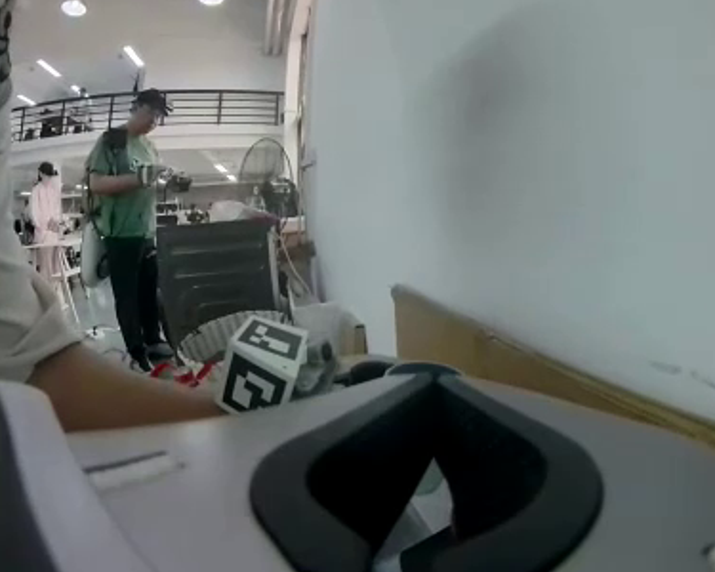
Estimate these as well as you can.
Input: is the point at column 351, row 319 nearer to camera compared to the point at column 292, row 10
Write 1 for yes and 0 for no.
Output: 1
Input: Please compare the point at column 264, row 283 and the point at column 637, row 237 and say which is nearer to the camera.
Output: the point at column 637, row 237
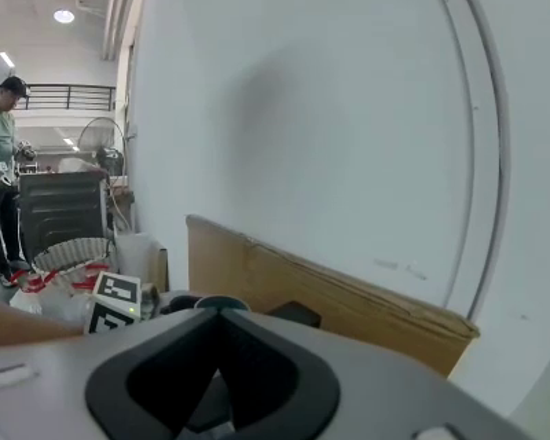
Input: is the point at column 103, row 139 nearer to camera compared to the point at column 260, row 80
Write 1 for yes and 0 for no.
Output: 0
Input: Please compare the point at column 167, row 253 and the point at column 314, row 249 and say which is nearer to the camera.
Output: the point at column 314, row 249
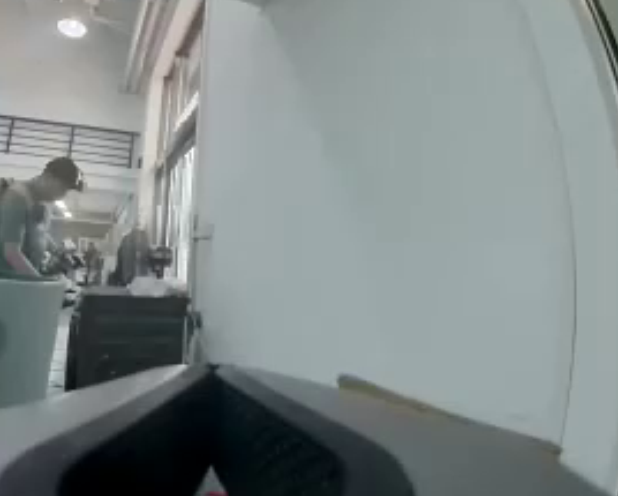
Input: is the point at column 526, row 181 nearer to camera compared to the point at column 266, row 185
Write 1 for yes and 0 for no.
Output: 1
Input: Please compare the point at column 116, row 303 and the point at column 522, row 167 and say which is nearer to the camera.
Output: the point at column 522, row 167
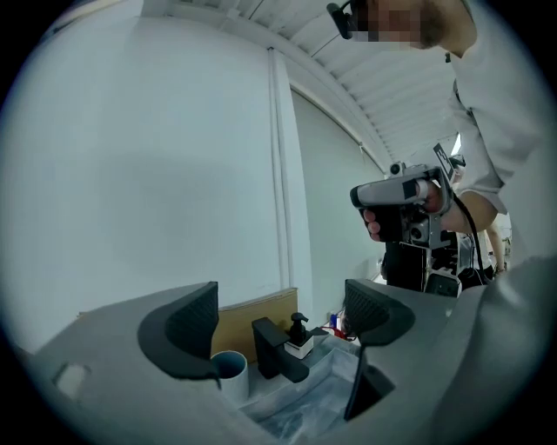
Input: is the point at column 179, row 156 nearer to camera compared to the point at column 324, row 160
Write 1 for yes and 0 for no.
Output: 1
Input: Please compare the point at column 220, row 314 and the point at column 376, row 275 and say which is nearer to the camera.
Output: the point at column 220, row 314
